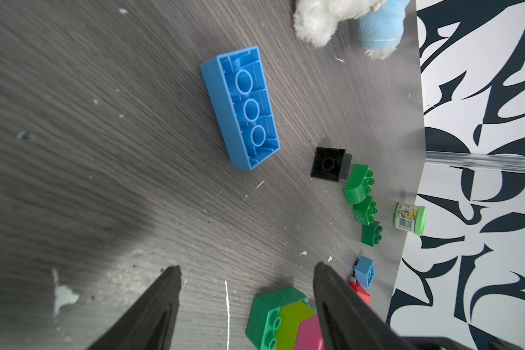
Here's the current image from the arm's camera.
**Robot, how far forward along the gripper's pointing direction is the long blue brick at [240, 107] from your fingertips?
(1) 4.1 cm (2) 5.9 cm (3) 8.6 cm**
(2)

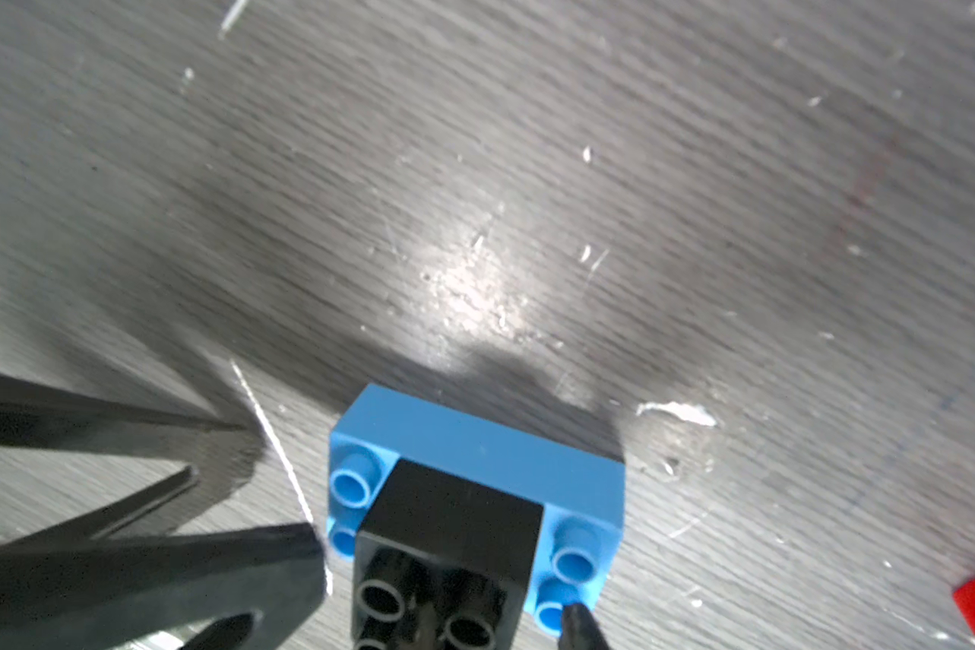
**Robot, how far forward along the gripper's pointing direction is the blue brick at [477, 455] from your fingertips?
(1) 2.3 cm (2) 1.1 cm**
(1)

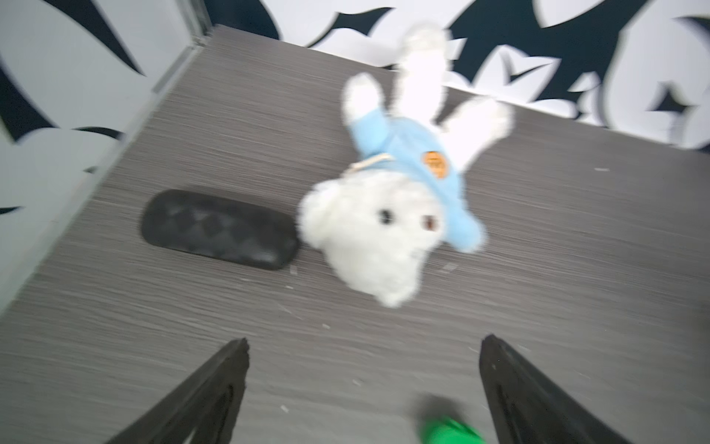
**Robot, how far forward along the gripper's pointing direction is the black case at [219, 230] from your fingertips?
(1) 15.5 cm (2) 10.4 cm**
(1)

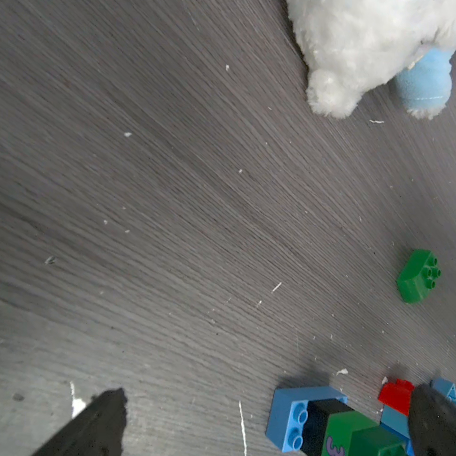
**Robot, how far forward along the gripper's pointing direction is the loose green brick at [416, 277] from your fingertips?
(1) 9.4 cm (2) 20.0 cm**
(2)

